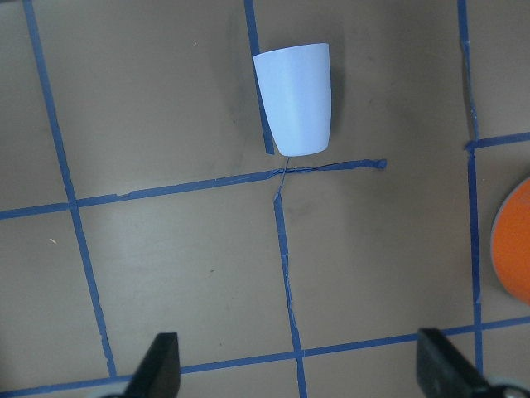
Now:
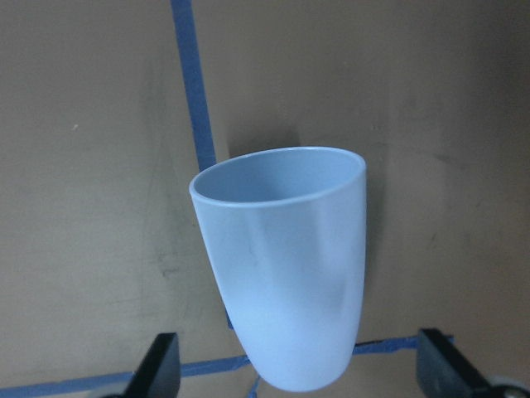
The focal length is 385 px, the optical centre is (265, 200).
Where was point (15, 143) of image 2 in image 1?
[167, 52]
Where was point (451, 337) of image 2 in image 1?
[385, 160]
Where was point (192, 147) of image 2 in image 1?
[250, 53]
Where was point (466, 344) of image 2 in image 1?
[393, 164]
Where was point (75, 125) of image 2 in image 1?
[196, 43]
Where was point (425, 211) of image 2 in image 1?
[365, 87]
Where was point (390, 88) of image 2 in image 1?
[343, 24]
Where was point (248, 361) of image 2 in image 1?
[276, 173]
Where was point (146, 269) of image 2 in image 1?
[225, 118]
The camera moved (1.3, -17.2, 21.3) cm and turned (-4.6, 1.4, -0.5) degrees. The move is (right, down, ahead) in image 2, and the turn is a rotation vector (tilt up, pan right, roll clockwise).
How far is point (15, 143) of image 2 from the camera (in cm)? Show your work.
In image 1: (167, 52)
Lens distortion: small
Without the rotation = (167, 52) rotated by (4.6, -1.4, 0.5) degrees = (155, 13)
Disparity in x = 155 - 15 = 140 px
Pixels from centre = 155 - 265 = -110 px
Depth = (focal length * move right - pixels from centre * move ahead) / disparity = (385 * 1.3 - (-110) * 21.3) / 140 = (500.5 - (-2343)) / 140 = 2843.5 / 140 = 20.3 cm
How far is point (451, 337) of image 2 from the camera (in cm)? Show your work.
In image 1: (385, 160)
Lens distortion: small
Without the rotation = (385, 160) rotated by (4.6, -1.4, 0.5) degrees = (377, 130)
Disparity in y = 130 - 337 = -207 px
Pixels from centre = 130 - 200 = -70 px
Depth = (focal length * move down - pixels from centre * move ahead) / disparity = (385 * (-17.2) - (-70) * 21.3) / (-207) = (-6622 - (-1491)) / (-207) = -5131 / (-207) = 24.8 cm
